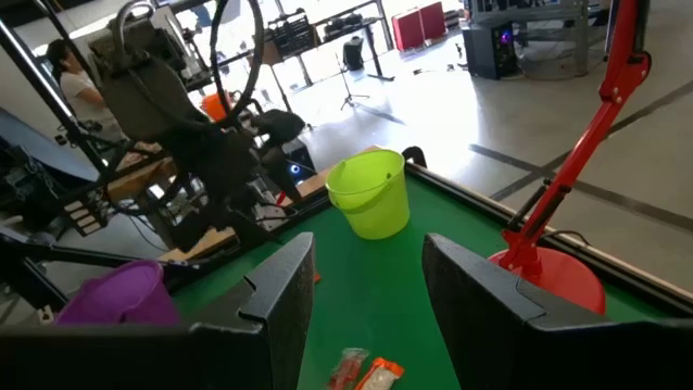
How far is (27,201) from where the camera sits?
4.736 ft

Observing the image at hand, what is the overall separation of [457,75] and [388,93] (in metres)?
0.813

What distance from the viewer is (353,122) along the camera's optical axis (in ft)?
12.422

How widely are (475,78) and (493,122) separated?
1134mm

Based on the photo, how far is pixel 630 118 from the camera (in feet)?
7.126

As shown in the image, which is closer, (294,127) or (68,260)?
(294,127)

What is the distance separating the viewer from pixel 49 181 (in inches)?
62.77

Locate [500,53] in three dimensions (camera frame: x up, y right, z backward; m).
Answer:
(1.363, 1.483, -3.377)

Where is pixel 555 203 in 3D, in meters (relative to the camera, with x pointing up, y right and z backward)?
(-0.010, 0.235, -0.395)

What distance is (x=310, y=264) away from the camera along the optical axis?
0.096 metres

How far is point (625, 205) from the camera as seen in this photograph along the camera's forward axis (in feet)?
5.273

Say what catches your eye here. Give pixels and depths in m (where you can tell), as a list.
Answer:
- table [368, 244]: 0.636 m
- person [73, 75]

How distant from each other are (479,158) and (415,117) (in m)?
1.104

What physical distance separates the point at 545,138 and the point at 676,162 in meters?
0.691

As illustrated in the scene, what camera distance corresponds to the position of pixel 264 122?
378 millimetres

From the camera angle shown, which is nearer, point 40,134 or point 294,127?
point 294,127

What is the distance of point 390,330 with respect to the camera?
0.469m

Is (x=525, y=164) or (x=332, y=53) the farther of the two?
(x=332, y=53)
